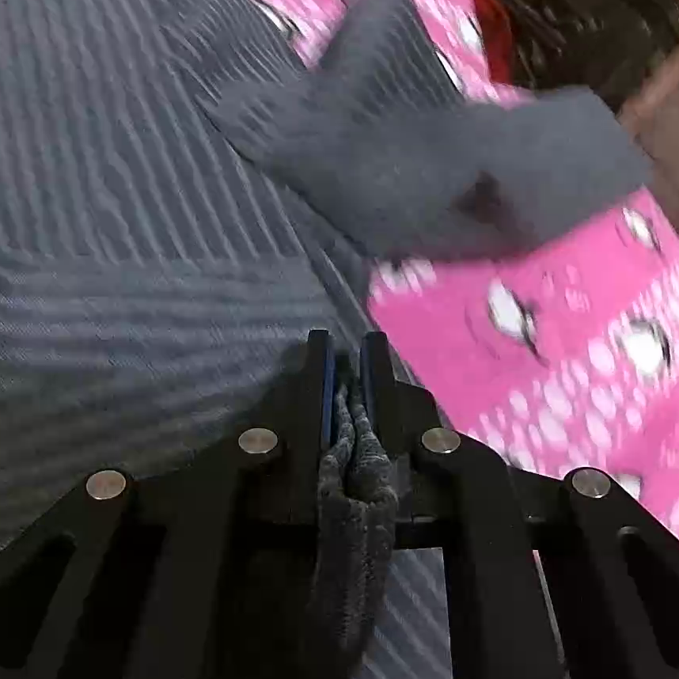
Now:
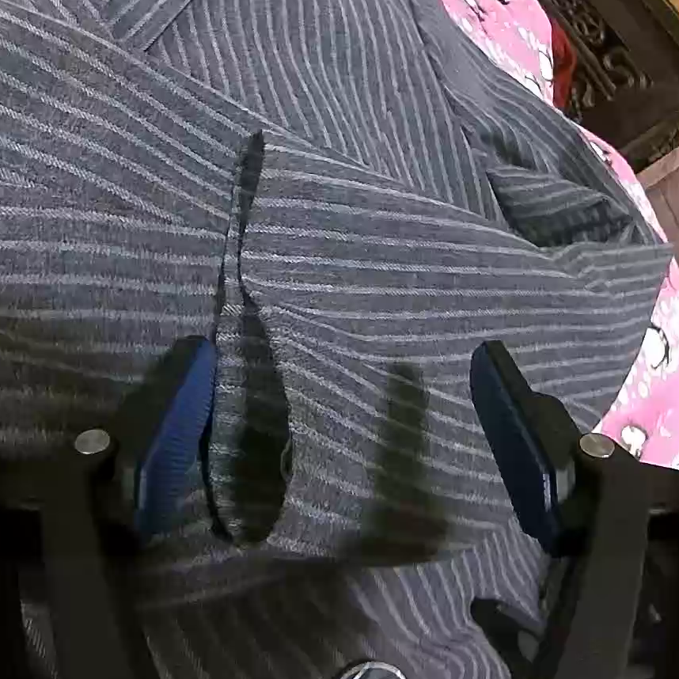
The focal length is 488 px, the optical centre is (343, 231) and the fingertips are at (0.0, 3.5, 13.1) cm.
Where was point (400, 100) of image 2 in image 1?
[136, 140]
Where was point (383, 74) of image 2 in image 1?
[107, 112]
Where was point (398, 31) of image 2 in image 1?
[128, 47]
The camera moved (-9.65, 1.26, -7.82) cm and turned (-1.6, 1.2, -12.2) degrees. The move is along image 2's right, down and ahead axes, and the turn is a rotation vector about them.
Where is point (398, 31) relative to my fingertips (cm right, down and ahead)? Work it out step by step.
Same point in image 1: (128, 47)
Lens distortion: too large to triangulate
Estimated depth ≈ 23.9 cm
Right of the camera ≈ 2.9 cm
Down from the camera ≈ -10.4 cm
Offset = (right, down, depth) - fingertips = (2.9, -10.4, 23.9) - (0.0, 3.5, 13.1) = (2.9, -13.9, 10.8) cm
Between the fingers? no
